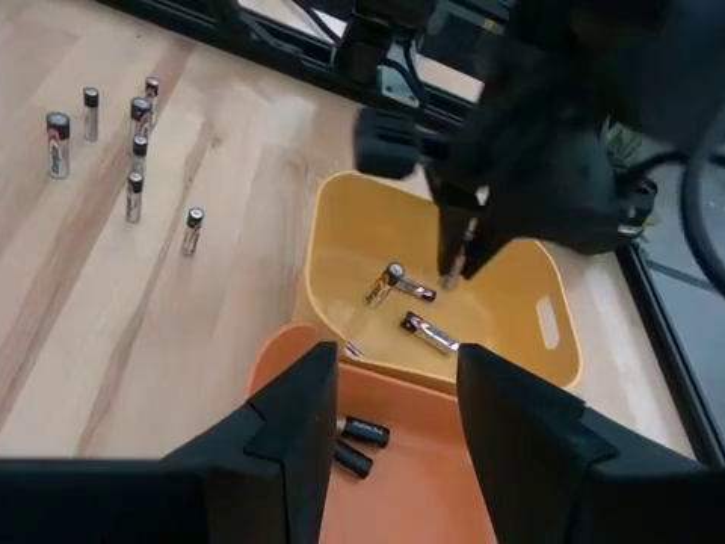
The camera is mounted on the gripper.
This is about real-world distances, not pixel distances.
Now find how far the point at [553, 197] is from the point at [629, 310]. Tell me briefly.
Close to 38.1 cm.
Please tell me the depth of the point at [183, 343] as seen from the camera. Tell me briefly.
Somewhere near 31.2 cm.
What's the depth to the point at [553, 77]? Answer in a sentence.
It's about 22.0 cm away.
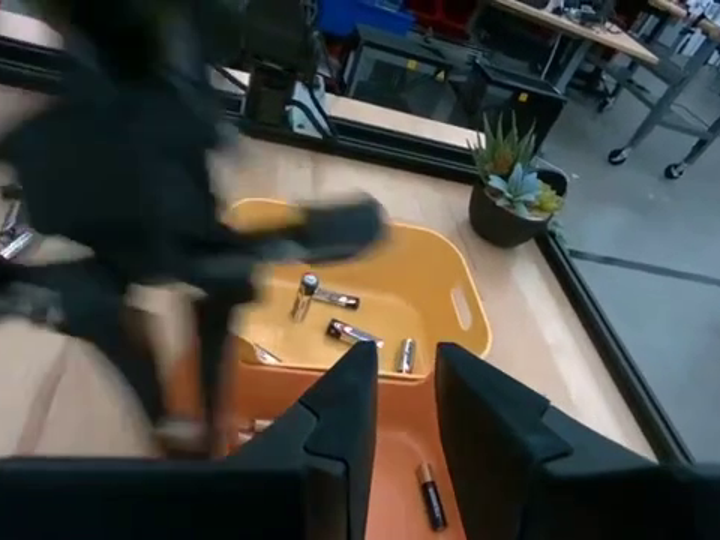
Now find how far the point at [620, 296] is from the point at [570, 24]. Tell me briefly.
Close to 146.2 cm.
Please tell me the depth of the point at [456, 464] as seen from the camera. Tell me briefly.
Somewhere near 8.8 cm.
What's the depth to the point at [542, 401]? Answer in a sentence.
It's about 7.6 cm away.
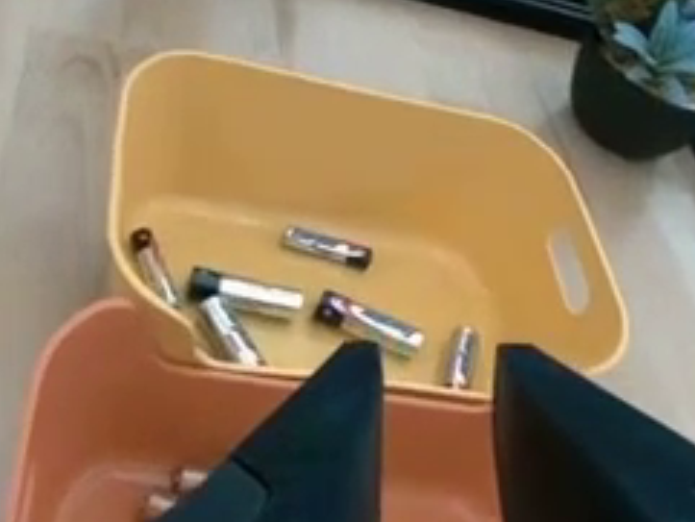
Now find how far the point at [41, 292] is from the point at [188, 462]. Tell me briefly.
Close to 9.7 cm.
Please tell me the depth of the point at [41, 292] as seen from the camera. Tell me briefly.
Somewhere near 37.4 cm.
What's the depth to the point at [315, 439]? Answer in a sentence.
It's about 7.8 cm away.
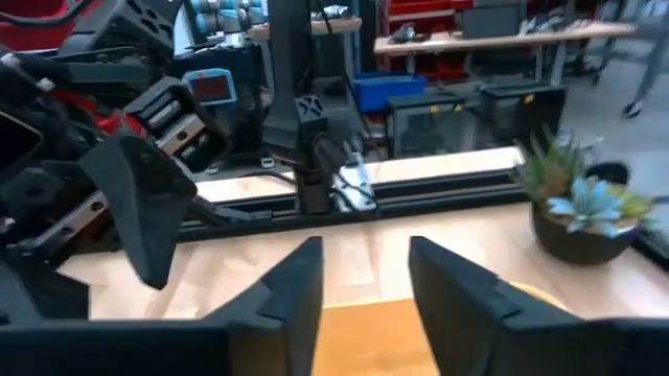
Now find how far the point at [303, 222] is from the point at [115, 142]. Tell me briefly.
Close to 31.4 cm.
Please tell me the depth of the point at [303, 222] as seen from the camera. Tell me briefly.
Somewhere near 46.6 cm.
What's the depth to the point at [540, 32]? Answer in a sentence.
It's about 231.5 cm away.
